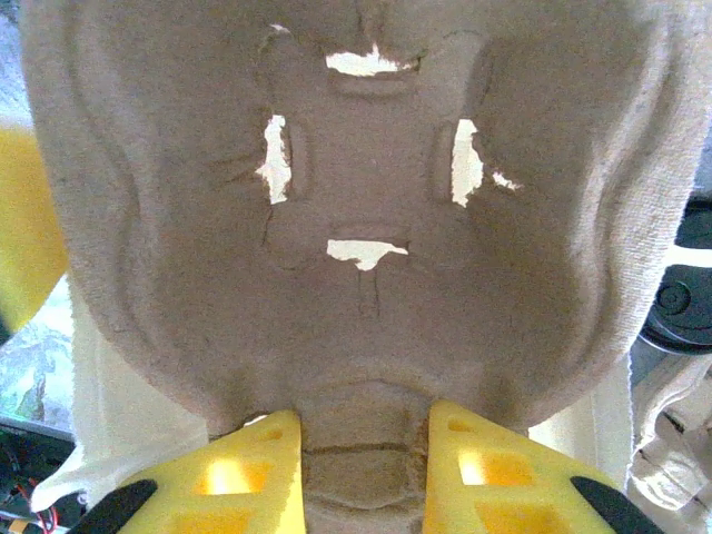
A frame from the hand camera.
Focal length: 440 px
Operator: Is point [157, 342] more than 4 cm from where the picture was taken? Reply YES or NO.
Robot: YES
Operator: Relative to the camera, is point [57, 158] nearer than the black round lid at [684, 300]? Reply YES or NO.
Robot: YES
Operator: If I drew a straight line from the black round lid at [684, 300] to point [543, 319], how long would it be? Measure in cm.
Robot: 19.6 cm
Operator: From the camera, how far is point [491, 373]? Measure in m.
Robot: 0.093 m
